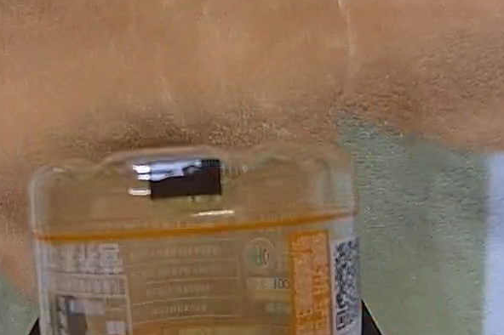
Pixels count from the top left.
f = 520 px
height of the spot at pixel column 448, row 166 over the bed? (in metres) 0.000
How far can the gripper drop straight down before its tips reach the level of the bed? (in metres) 0.024
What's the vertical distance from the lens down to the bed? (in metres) 0.139
